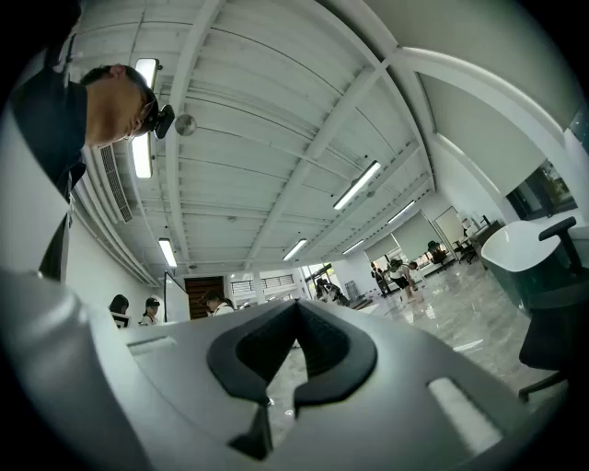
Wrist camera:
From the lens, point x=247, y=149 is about 1.570 metres away.
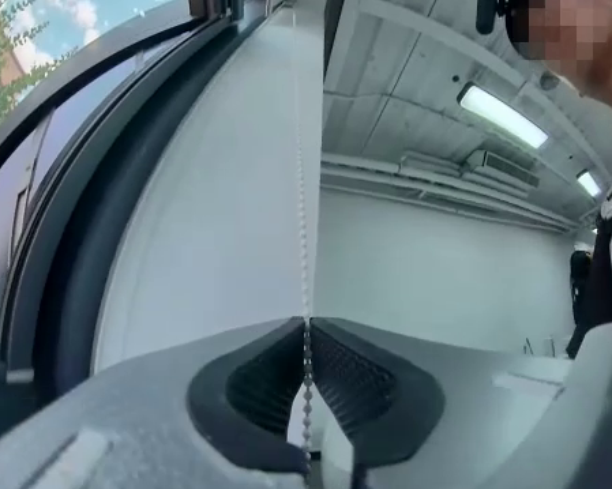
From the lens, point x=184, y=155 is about 0.249 metres away.
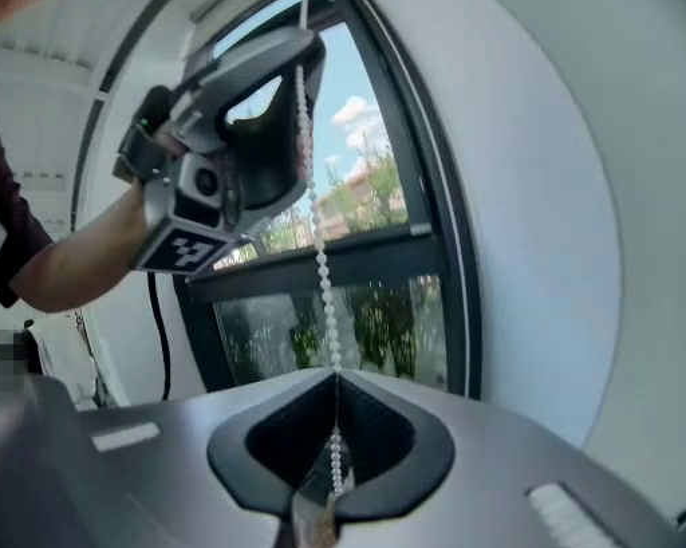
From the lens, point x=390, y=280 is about 0.344 metres away.
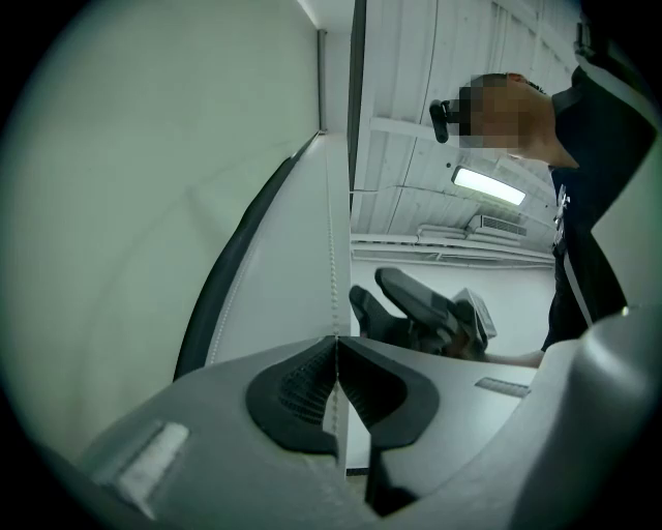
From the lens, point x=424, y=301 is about 0.142 metres away.
